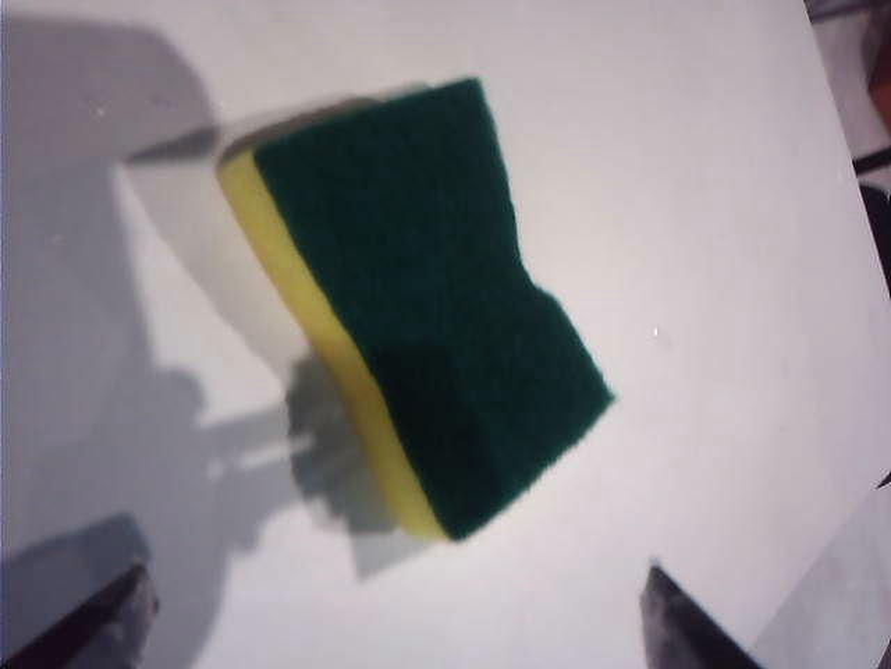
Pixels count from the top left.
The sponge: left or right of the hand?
left

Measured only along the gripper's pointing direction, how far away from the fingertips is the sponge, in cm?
8.6

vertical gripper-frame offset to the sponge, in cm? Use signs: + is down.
-3.1

